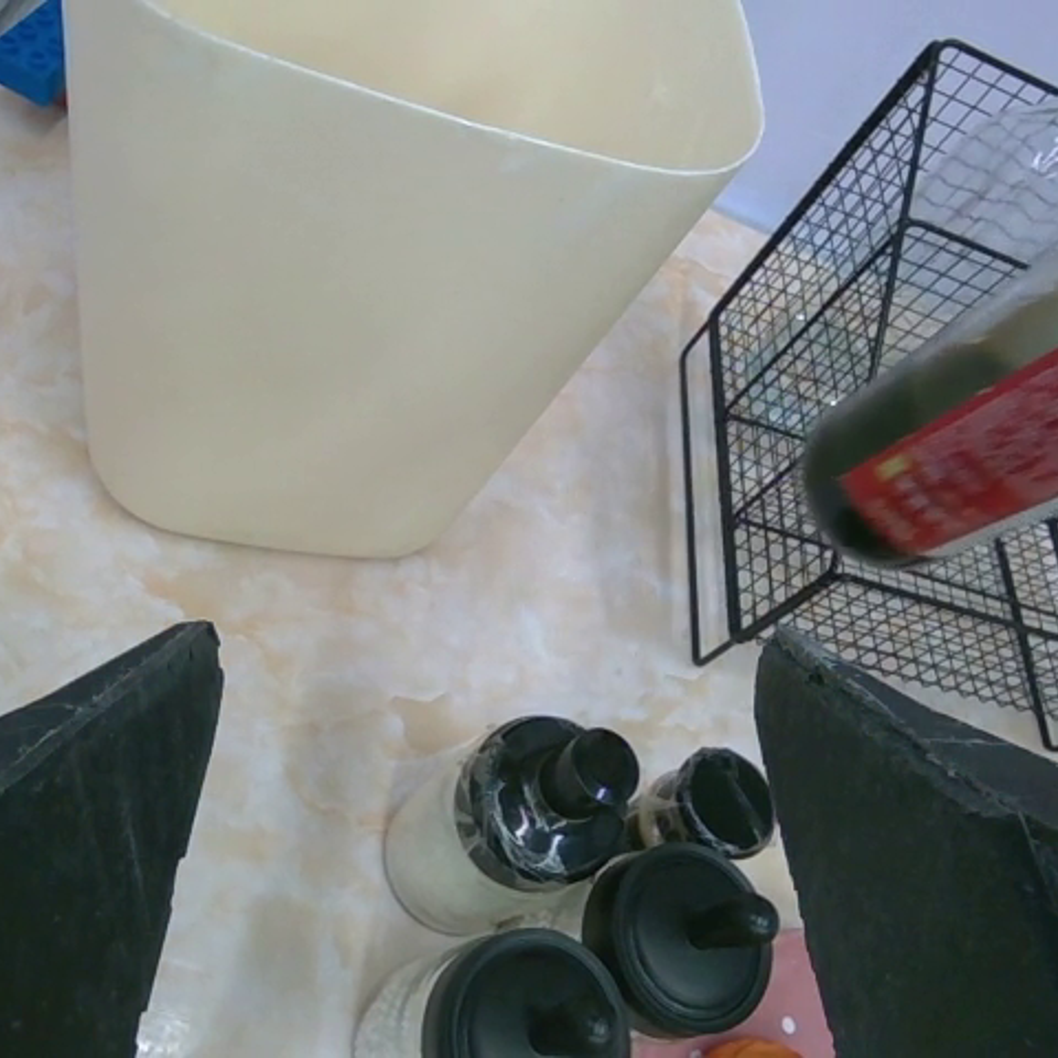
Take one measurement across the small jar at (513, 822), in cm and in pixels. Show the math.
True size ≈ 5.7 cm
Edge pixels: (463, 751), (561, 890)
Apparent size = sqrt((561 - 463)^2 + (890 - 751)^2) = 170 px
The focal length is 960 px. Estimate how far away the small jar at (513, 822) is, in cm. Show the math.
Depth = focal length * true size / apparent size = 960 * 5.7 / 170 = 32.2 cm
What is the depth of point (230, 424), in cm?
35.4
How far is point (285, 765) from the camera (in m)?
0.408
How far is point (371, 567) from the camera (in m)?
0.469
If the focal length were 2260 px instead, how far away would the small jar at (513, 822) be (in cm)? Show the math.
Depth = focal length * true size / apparent size = 2260 * 5.7 / 170 = 75.8 cm
